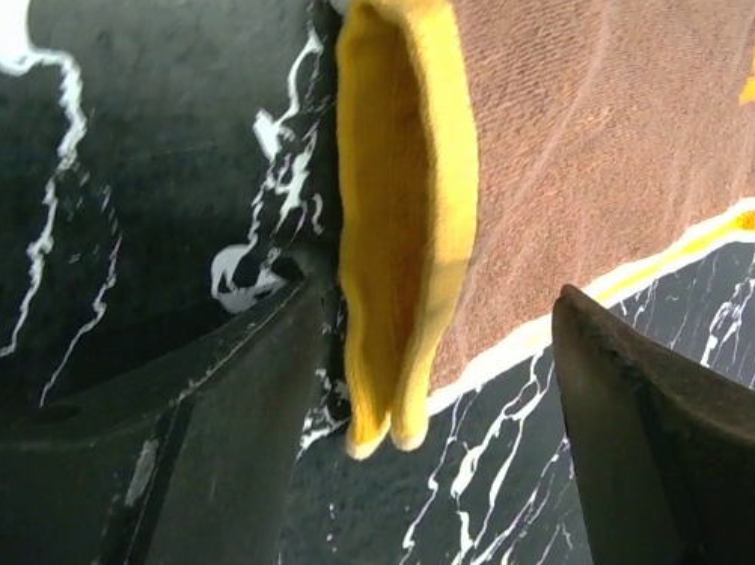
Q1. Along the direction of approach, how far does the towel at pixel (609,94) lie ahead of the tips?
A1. 0.072 metres.

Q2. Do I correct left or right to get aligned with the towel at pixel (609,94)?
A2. Right.

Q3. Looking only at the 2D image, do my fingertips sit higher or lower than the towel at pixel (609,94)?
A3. Lower.

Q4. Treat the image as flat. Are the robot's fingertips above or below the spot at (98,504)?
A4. Above.

